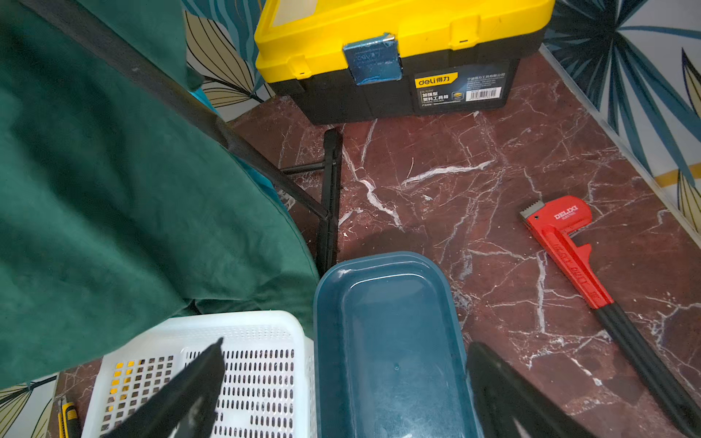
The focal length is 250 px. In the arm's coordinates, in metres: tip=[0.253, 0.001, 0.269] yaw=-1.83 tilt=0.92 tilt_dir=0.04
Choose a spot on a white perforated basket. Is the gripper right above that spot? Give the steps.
White perforated basket: pixel (228, 318)
Where the gripper would land: (416, 336)
Gap right in the picture ~ -0.216 m
Gap up in the picture ~ 0.017 m
Picture right, in the arm's axes = (cos(yaw), sin(yaw)) = (cos(-1.83), sin(-1.83)) = (-0.256, -0.967)
Picture up, in the arm's axes = (-sin(yaw), cos(yaw)) = (0.967, -0.256)
Move = gap right * picture right + gap up * picture up = -0.216 * (-0.256, -0.967) + 0.017 * (0.967, -0.256) = (0.072, 0.205) m
New position = tip + move = (0.253, 0.001) + (0.072, 0.205) = (0.325, 0.206) m
Distance to move = sqrt(0.072**2 + 0.205**2) = 0.217 m
Lined up (within 0.02 m)? 0.217 >= 0.02, so no
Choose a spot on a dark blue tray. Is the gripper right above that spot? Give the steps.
Dark blue tray: pixel (380, 257)
Where the gripper would land: (416, 336)
Gap right in the picture ~ -0.027 m
Gap up in the picture ~ 0.083 m
Picture right, in the arm's axes = (cos(yaw), sin(yaw)) = (cos(-1.83), sin(-1.83)) = (-0.256, -0.967)
Picture up, in the arm's axes = (-sin(yaw), cos(yaw)) = (0.967, -0.256)
Move = gap right * picture right + gap up * picture up = -0.027 * (-0.256, -0.967) + 0.083 * (0.967, -0.256) = (0.087, 0.005) m
New position = tip + move = (0.253, 0.001) + (0.087, 0.005) = (0.340, 0.006) m
Distance to move = sqrt(0.087**2 + 0.005**2) = 0.087 m
Lined up (within 0.02 m)? 0.087 >= 0.02, so no
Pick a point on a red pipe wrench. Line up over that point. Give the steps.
Red pipe wrench: pixel (561, 242)
Where the gripper would land: (416, 336)
Gap right in the picture ~ 0.171 m
Gap up in the picture ~ 0.095 m
Picture right, in the arm's axes = (cos(yaw), sin(yaw)) = (cos(-1.83), sin(-1.83)) = (-0.256, -0.967)
Picture up, in the arm's axes = (-sin(yaw), cos(yaw)) = (0.967, -0.256)
Move = gap right * picture right + gap up * picture up = 0.171 * (-0.256, -0.967) + 0.095 * (0.967, -0.256) = (0.048, -0.190) m
New position = tip + move = (0.253, 0.001) + (0.048, -0.190) = (0.301, -0.189) m
Distance to move = sqrt(0.048**2 + (-0.190)**2) = 0.196 m
Lined up before the move (within 0.02 m)? 0.196 >= 0.02, so no
